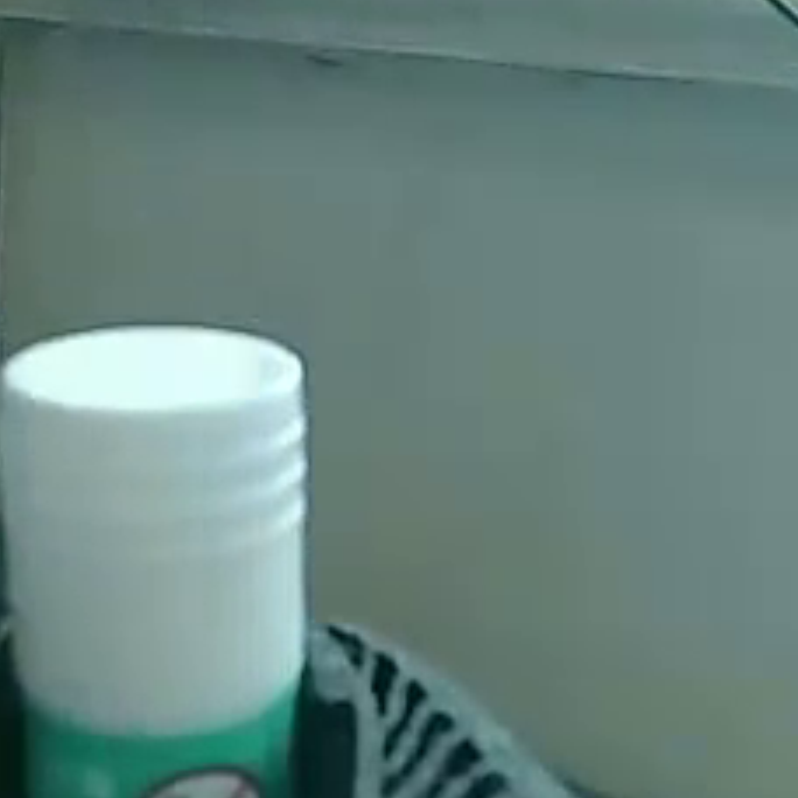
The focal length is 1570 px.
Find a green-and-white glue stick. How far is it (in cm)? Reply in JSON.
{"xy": [152, 698], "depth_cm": 11.2}
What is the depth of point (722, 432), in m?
0.464
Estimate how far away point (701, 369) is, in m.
0.466
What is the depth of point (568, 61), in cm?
45.7
